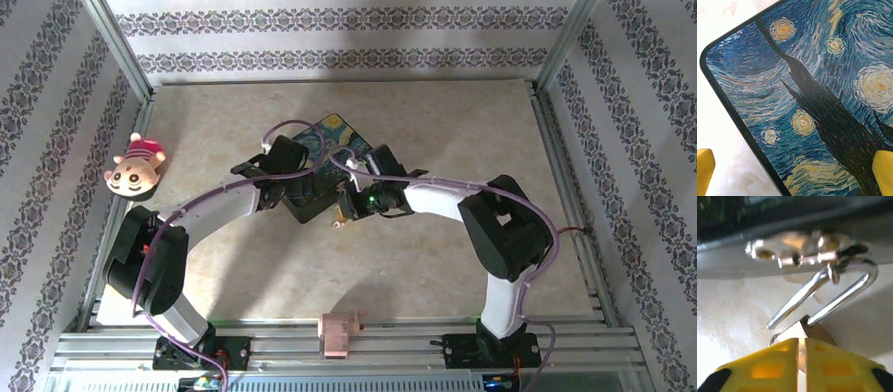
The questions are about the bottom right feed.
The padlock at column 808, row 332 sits 10.8 centimetres from the camera.
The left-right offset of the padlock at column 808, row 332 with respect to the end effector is 0.4 centimetres right.
